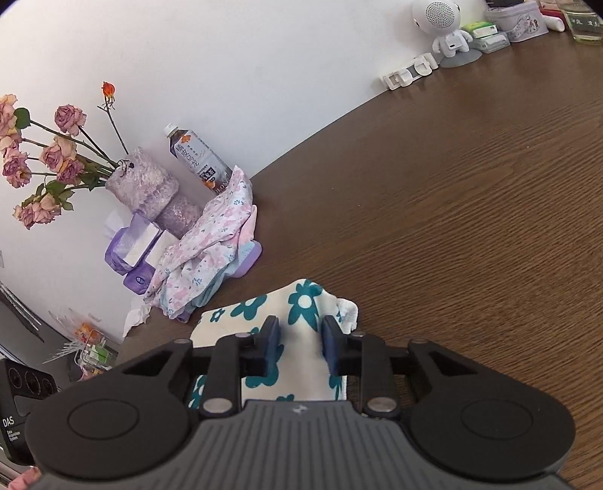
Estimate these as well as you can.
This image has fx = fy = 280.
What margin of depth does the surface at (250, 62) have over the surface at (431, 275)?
0.263 m
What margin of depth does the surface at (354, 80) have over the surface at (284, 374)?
0.318 m
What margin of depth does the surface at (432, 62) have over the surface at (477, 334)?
0.238 m
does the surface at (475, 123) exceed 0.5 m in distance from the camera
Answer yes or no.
No
